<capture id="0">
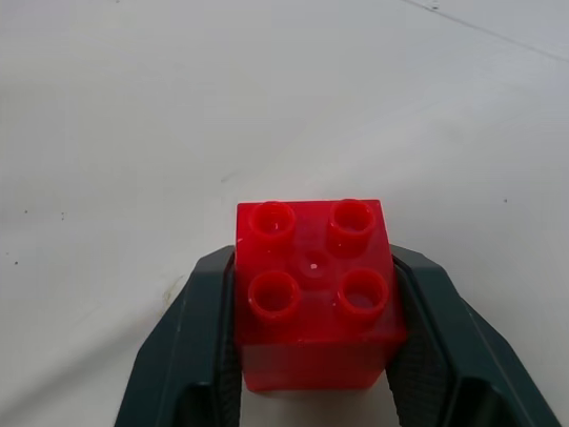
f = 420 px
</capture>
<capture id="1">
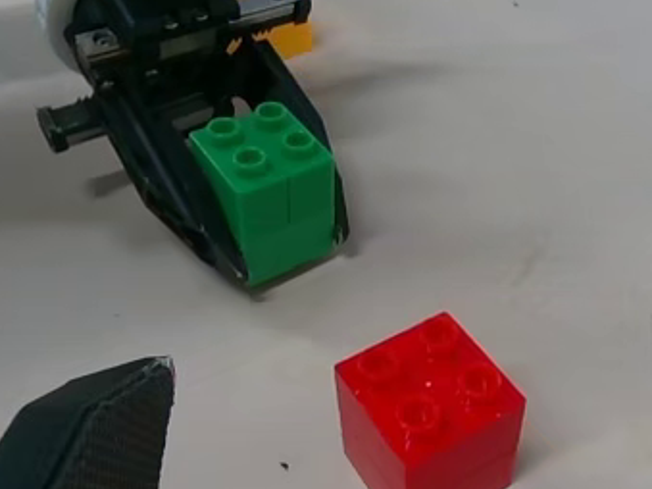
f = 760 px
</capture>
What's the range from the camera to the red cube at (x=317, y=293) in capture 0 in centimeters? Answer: The red cube at (x=317, y=293) in capture 0 sits 7.5 cm from the camera.
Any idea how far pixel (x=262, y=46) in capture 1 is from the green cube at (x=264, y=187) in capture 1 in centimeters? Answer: The vector from pixel (x=262, y=46) in capture 1 to the green cube at (x=264, y=187) in capture 1 has a length of 7.2 cm.
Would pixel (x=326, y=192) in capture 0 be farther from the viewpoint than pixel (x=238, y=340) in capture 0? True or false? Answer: True
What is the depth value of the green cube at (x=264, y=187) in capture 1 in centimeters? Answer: The picture puts the green cube at (x=264, y=187) in capture 1 at a depth of 20.8 cm.
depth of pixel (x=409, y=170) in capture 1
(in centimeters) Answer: From the look of it, pixel (x=409, y=170) in capture 1 is 26.7 cm from the camera.
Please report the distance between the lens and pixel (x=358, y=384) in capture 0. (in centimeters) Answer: Seen from the camera, pixel (x=358, y=384) in capture 0 lies at a depth of 9.2 cm.
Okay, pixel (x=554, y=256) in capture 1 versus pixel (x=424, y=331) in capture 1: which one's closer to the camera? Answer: Of pixel (x=554, y=256) in capture 1 and pixel (x=424, y=331) in capture 1, the lower depth value goes to pixel (x=424, y=331) in capture 1.
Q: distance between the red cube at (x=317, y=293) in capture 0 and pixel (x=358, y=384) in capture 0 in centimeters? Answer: A string stretched from the red cube at (x=317, y=293) in capture 0 to pixel (x=358, y=384) in capture 0 would measure 3.0 cm.
